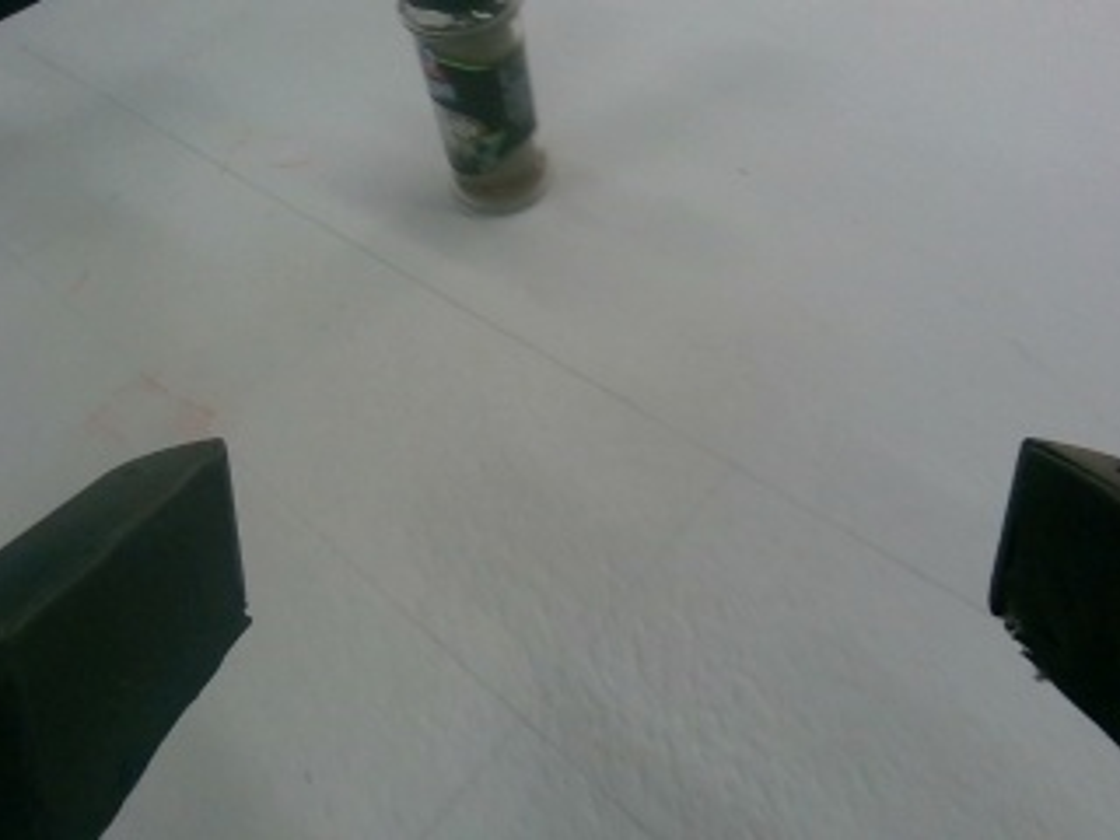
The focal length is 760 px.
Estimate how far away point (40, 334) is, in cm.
30.1
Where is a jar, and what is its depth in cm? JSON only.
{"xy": [481, 131], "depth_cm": 27.2}
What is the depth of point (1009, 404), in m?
0.224
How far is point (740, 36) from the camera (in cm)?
35.5
